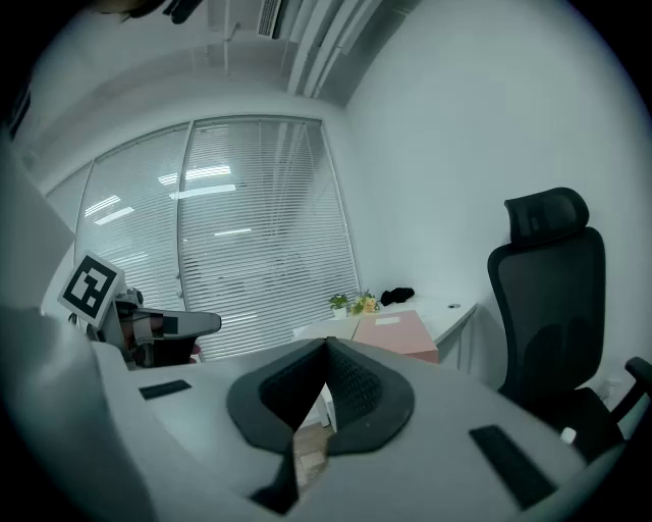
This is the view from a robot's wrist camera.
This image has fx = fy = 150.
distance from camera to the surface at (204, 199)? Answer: About 0.746 meters.
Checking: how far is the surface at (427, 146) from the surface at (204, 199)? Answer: Approximately 1.337 meters.
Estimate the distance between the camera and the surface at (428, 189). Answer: Close to 0.736 meters.
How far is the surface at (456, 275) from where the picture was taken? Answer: About 0.671 meters.
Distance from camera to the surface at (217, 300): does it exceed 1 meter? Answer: No.
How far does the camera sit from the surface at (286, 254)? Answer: Roughly 0.905 meters from the viewpoint.
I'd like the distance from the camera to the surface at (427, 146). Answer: I'd estimate 0.658 meters.
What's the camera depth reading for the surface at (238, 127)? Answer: 0.852 meters, roughly.
